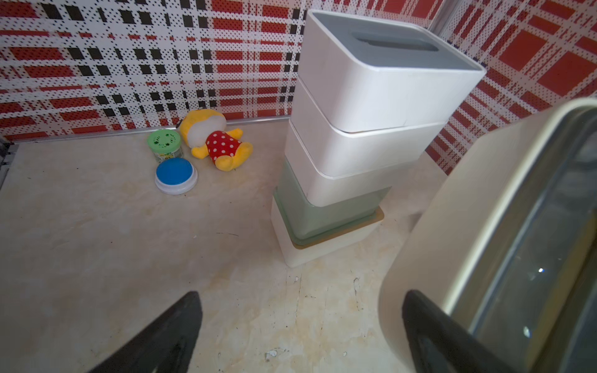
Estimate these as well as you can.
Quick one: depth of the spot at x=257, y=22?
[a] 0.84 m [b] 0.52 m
[b] 0.52 m
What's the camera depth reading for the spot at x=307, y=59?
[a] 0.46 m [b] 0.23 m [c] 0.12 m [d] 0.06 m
[b] 0.23 m
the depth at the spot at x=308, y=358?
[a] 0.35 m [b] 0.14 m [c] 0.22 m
[a] 0.35 m
